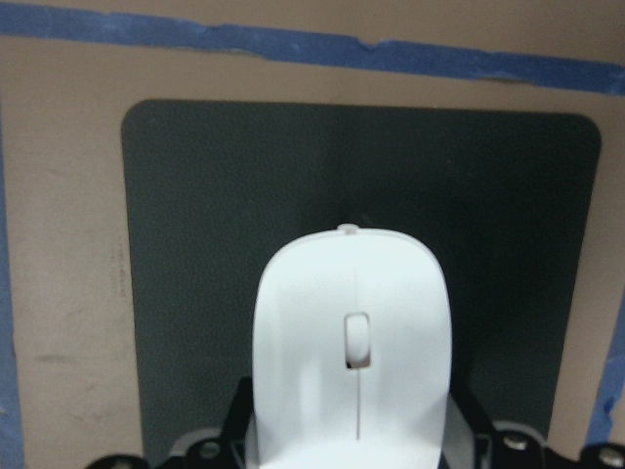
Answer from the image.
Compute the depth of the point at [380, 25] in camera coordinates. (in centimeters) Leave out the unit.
14.7
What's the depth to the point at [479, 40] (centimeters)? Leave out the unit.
14.9
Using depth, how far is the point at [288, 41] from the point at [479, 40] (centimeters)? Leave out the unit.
6.3
